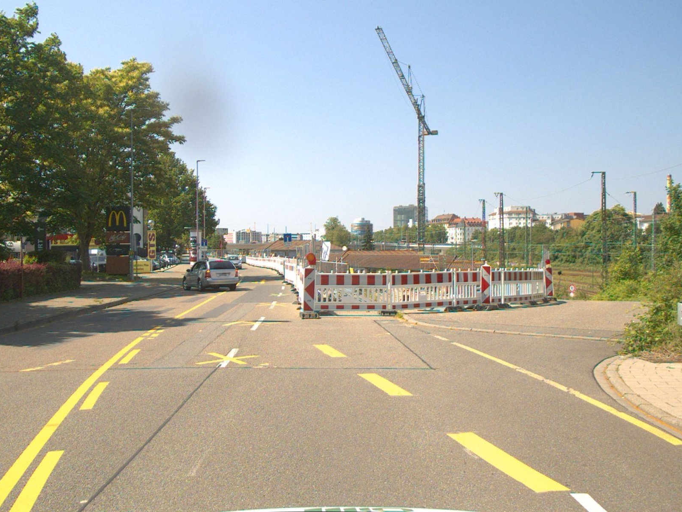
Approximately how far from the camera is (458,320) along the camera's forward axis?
15746mm

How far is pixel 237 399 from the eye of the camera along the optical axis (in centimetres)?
718

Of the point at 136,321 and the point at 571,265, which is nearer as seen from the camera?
the point at 136,321

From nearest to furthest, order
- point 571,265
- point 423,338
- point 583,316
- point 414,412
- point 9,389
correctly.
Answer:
point 414,412
point 9,389
point 423,338
point 583,316
point 571,265

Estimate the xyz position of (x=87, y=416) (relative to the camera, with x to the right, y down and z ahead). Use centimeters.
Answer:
(-242, 146, 651)

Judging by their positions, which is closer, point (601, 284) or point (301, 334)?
point (301, 334)

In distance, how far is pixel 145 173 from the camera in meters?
43.5

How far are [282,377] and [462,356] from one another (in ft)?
10.5

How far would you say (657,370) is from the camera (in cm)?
882

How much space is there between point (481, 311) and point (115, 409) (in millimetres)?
12785

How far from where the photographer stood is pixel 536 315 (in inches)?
667

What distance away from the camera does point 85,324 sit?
1622 cm

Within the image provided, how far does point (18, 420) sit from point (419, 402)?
3.89 meters

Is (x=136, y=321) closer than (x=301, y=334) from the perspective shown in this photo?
No

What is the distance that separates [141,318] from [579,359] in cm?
1121

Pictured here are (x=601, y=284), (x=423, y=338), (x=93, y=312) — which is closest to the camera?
(x=423, y=338)

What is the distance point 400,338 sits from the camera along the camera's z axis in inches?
502

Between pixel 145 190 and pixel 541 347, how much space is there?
132ft

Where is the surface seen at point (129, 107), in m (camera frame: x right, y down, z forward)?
(-13.45, -8.99, 43.33)

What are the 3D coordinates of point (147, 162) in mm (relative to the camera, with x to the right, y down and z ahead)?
(-12449, -5740, 43968)

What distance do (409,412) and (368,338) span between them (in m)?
6.16

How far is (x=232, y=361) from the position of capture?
9913mm

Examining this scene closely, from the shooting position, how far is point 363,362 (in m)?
9.91
